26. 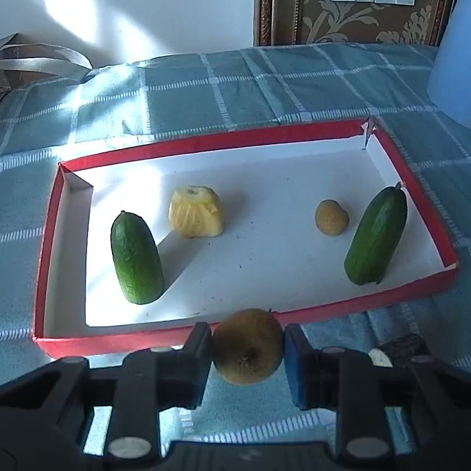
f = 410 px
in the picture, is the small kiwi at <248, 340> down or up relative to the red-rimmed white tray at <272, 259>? Down
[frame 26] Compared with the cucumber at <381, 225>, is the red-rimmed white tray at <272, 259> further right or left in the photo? Left
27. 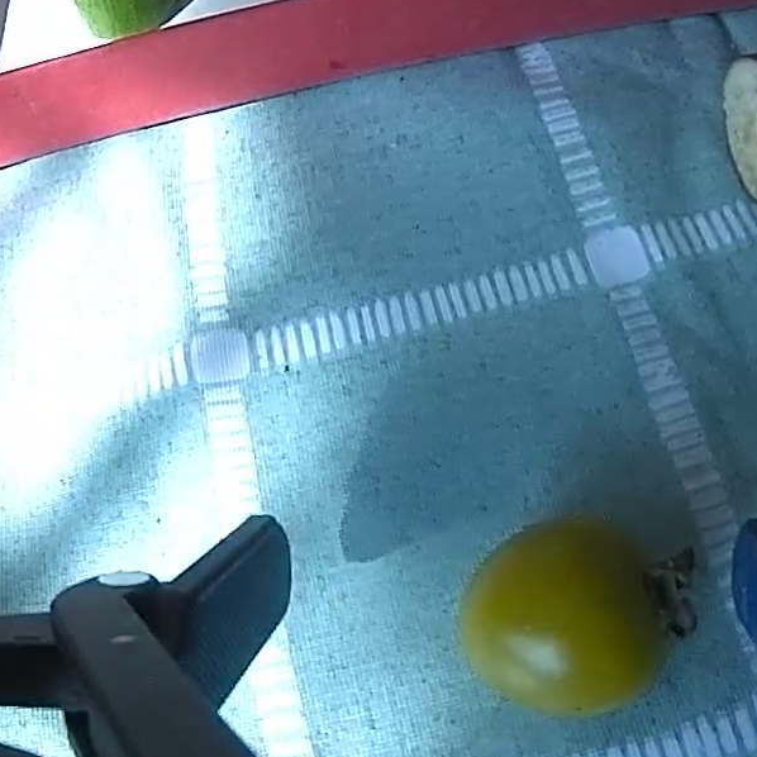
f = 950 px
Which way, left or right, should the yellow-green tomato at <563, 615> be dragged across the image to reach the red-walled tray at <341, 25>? Left
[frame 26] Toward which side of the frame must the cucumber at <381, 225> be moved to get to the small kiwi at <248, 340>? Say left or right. Left
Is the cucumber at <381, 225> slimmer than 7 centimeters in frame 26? Yes
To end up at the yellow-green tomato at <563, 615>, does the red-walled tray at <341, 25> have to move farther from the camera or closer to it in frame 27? Closer
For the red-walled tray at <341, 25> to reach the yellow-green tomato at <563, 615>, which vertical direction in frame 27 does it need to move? Down
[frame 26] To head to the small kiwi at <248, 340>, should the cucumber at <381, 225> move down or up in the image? Down
